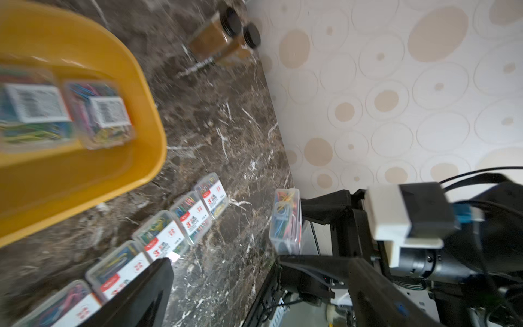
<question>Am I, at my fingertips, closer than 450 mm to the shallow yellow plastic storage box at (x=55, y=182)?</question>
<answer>yes</answer>
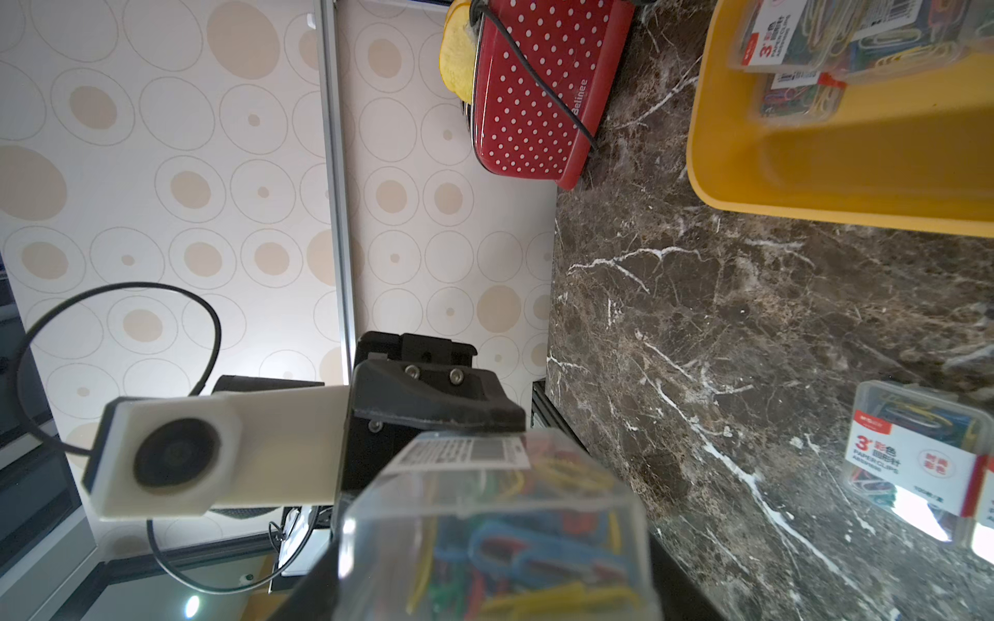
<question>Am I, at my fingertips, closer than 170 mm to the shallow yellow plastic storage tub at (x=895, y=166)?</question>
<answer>no</answer>
